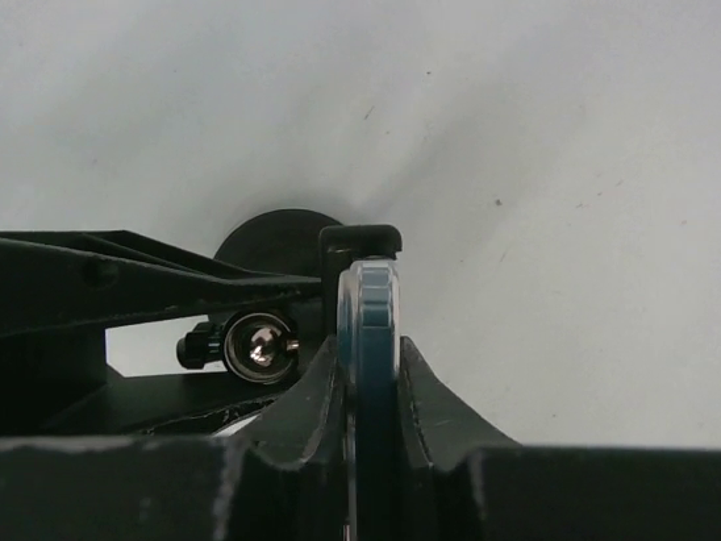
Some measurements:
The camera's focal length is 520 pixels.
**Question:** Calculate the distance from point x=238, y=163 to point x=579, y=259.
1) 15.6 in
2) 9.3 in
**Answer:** 2

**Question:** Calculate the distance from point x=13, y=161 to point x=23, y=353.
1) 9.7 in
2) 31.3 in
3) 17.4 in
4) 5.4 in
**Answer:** 1

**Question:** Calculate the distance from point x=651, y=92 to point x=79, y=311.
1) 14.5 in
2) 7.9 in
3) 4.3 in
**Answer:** 1

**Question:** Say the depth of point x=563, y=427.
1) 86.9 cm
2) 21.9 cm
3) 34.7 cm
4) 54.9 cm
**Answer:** 3

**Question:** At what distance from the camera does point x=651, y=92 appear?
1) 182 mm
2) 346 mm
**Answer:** 2

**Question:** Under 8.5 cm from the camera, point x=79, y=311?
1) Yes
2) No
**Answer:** 2

